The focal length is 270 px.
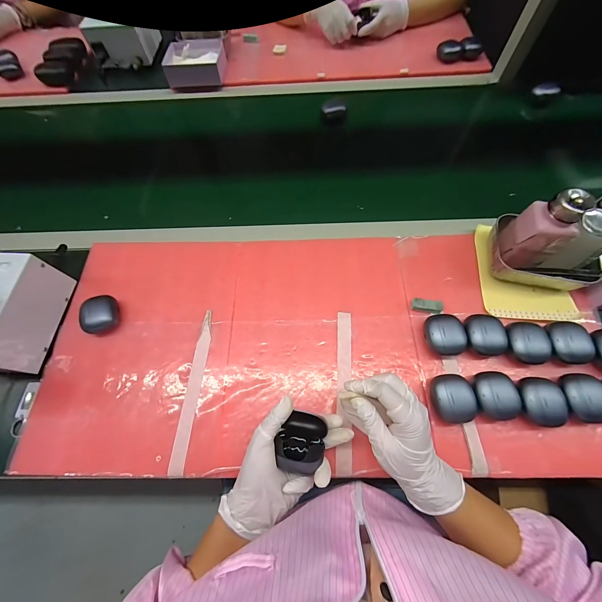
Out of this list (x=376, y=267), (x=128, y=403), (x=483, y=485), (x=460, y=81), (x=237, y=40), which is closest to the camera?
(x=128, y=403)

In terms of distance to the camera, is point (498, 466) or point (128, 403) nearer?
point (498, 466)

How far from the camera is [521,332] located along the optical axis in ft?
1.183

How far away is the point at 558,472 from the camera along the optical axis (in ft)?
1.052

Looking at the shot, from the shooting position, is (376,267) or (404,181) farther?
(404,181)

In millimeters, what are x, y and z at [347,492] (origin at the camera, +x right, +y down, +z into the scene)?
(49, 202, 287)

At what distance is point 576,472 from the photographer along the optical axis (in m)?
0.321

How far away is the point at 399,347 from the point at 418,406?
0.113 m

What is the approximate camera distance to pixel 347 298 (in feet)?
1.389

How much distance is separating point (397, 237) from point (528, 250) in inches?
6.92

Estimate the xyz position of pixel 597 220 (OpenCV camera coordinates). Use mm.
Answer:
(329, -90, 303)

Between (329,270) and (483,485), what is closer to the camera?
(329,270)

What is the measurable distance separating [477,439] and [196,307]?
42.4 cm

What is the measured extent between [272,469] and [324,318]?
20.5 cm

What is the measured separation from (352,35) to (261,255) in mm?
689

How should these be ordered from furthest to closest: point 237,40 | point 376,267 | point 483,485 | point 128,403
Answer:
point 237,40, point 483,485, point 376,267, point 128,403

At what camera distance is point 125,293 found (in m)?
0.435

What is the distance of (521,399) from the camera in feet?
1.089

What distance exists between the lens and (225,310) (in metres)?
0.422

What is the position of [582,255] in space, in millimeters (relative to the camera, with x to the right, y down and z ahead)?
(400, -65, 387)

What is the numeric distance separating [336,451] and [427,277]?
0.944ft

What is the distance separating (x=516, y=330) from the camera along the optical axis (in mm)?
363

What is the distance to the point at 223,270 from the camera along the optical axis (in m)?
0.451
